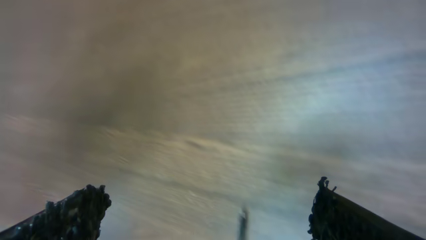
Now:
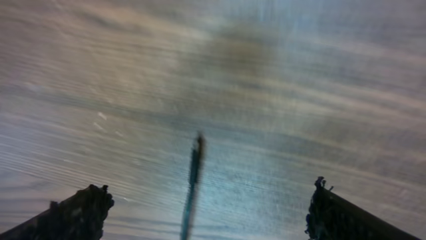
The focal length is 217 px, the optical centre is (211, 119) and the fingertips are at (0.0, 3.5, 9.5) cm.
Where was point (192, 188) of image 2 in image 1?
out of view
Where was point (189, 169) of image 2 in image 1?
[238, 229]
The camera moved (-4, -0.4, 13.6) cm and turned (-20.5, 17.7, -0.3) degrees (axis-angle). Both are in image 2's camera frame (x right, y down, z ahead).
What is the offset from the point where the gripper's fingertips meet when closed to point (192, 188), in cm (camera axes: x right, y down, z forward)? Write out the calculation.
In image 1: out of view, so can't triangulate
Estimated depth ~ 18.6 cm
Right of the camera = (x - centre x) * depth / focal length = (192 - 211) * 18.6 / 217 = -1.6 cm
Down from the camera = (y - centre y) * depth / focal length = (188 - 119) * 18.6 / 217 = 5.9 cm
Offset = (right, down, depth) - fingertips = (-1.6, 5.9, 18.6) - (0.0, 3.5, 9.5) = (-1.6, 2.4, 9.1) cm
Between the fingers? no
